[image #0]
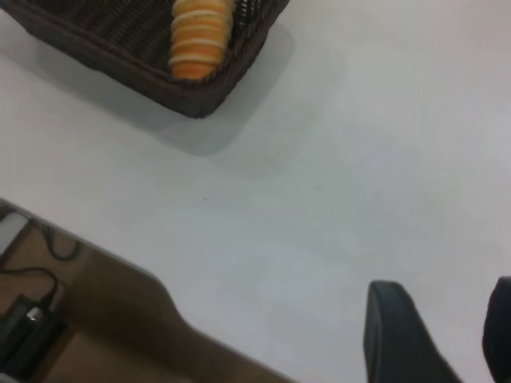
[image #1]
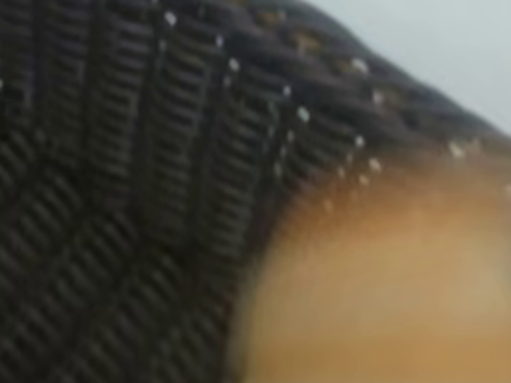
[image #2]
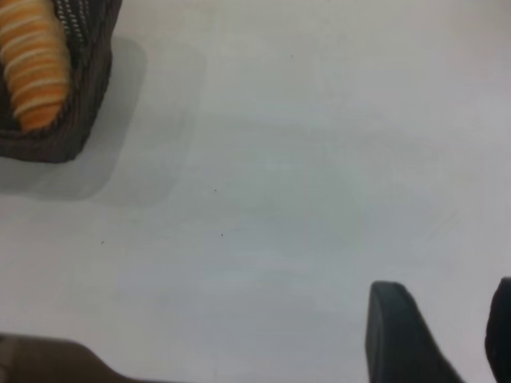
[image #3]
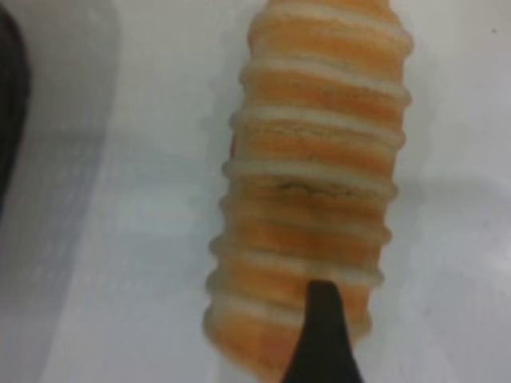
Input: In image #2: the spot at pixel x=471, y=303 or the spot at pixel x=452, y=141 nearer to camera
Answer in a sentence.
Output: That's the spot at pixel x=471, y=303.
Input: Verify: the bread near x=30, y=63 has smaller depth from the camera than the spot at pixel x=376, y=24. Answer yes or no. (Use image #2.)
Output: yes
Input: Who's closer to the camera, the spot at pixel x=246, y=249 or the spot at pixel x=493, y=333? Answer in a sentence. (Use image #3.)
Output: The spot at pixel x=246, y=249 is closest.
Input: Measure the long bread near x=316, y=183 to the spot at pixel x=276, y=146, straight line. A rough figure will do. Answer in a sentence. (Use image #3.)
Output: That's roughly 2 centimeters.
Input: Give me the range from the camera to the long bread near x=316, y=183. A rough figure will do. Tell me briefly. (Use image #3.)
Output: Depth: 16 centimeters.
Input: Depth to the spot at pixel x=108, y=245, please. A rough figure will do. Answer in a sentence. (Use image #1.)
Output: I'd estimate 33 centimeters.
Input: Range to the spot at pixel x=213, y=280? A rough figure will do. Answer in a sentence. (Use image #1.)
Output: The depth is 32 centimeters.
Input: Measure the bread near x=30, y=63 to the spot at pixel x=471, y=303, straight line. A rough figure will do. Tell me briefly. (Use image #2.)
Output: approx 43 centimeters
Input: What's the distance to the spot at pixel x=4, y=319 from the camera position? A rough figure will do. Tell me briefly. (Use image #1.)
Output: Close to 31 centimeters.
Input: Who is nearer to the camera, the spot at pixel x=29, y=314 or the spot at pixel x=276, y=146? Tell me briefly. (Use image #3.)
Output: Closer: the spot at pixel x=276, y=146
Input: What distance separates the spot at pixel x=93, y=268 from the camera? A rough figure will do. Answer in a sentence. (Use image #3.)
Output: I'd say 20 centimeters.
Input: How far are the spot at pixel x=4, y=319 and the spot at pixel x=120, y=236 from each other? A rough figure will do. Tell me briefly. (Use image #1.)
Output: About 4 centimeters apart.
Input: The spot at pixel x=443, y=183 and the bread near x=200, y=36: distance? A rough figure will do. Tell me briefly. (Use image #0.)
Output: 27 centimeters
